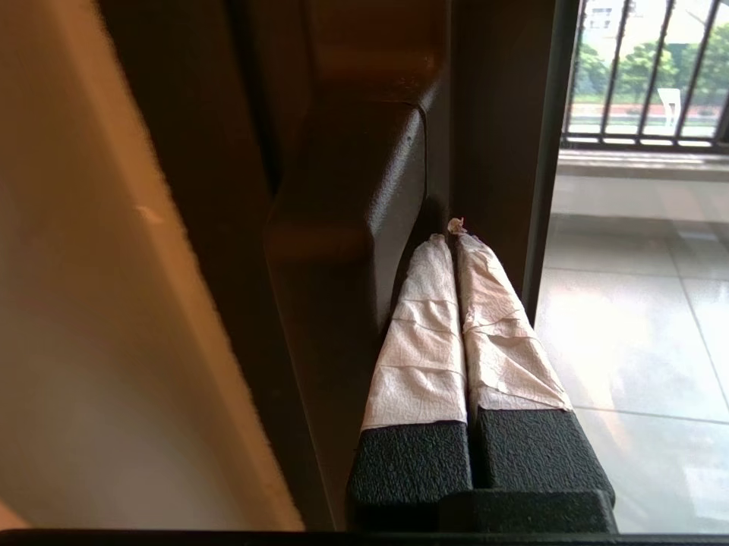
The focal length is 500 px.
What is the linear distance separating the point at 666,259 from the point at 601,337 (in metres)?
0.43

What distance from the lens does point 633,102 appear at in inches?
61.62

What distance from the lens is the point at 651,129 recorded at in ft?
5.16

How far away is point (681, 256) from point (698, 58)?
0.63 metres

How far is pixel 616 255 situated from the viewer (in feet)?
5.33

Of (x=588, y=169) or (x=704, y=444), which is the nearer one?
(x=704, y=444)

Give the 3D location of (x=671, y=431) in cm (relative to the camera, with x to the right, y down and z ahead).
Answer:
(77.3, 40.1, 116.5)

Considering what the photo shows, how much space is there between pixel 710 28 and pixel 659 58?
14.9 centimetres

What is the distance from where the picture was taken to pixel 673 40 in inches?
56.88

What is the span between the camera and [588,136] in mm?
1635

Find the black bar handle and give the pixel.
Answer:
[351, 227]

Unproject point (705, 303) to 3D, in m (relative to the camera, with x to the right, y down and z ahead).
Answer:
(1.053, 0.095, 1.425)

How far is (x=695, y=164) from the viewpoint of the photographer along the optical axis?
59.21 inches

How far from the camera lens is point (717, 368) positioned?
1265 mm

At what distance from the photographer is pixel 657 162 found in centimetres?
153.0

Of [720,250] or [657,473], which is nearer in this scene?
[657,473]

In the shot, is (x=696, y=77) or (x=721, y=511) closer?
(x=721, y=511)

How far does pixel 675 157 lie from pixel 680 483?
40.92 inches
